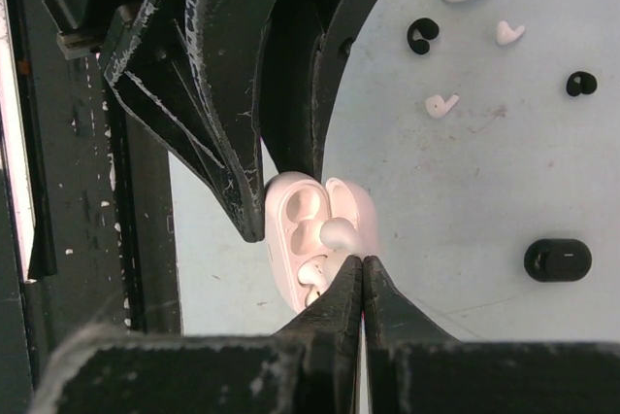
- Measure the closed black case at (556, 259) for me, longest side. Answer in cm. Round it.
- 6 centimeters
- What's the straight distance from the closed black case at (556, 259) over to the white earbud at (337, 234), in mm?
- 277 millimeters
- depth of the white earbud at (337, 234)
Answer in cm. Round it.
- 16 centimeters
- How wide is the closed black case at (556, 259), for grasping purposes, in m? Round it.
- 0.04 meters
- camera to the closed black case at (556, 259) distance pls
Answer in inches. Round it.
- 14 inches
